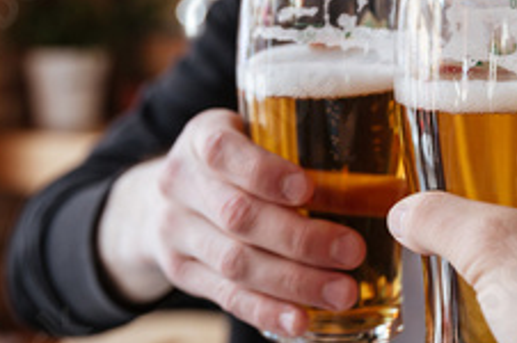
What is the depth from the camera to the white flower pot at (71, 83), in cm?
302.7
